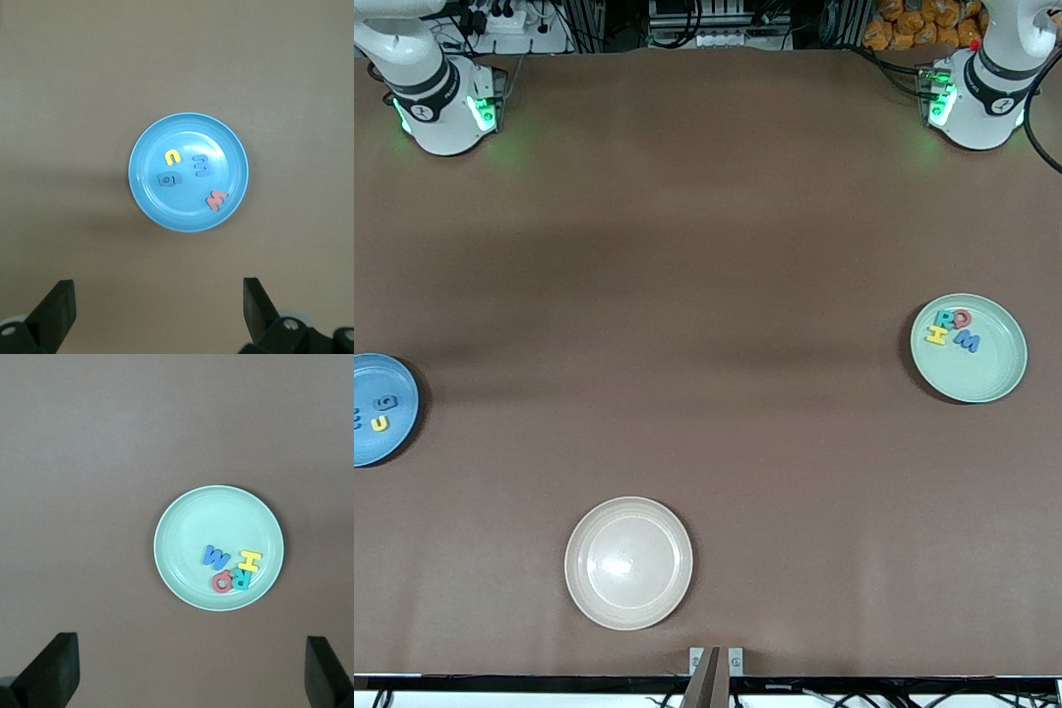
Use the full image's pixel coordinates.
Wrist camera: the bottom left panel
the mint plate located at (194, 523) from gripper fingertips:
45 cm
